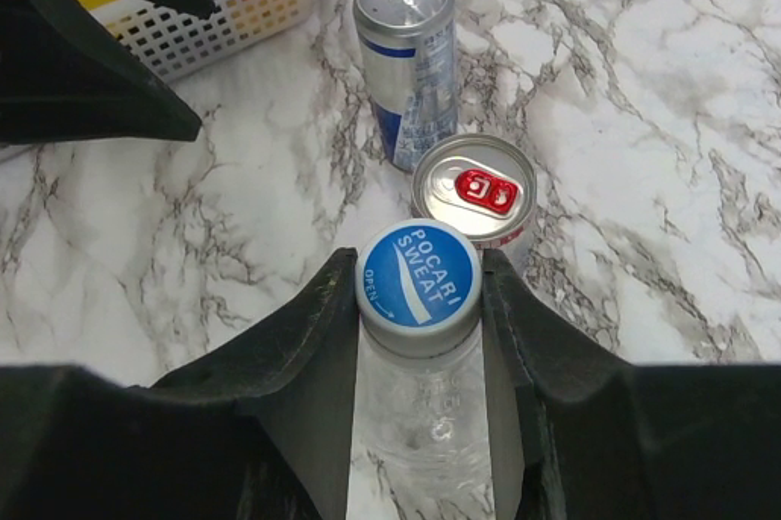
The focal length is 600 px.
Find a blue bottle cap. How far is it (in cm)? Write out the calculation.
Pixel: (417, 273)
Endpoints: (419, 219), (419, 357)
Span in pixels = 357 - 219 = 138 px
Actual span: about 3.0 cm
Distance = focal length * actual span / span in pixels = 600 * 3.0 / 138 = 13.0 cm
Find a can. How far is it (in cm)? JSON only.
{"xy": [404, 8], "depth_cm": 28.8}
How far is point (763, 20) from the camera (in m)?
0.464
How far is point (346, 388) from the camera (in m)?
0.122
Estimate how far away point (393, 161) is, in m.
0.395
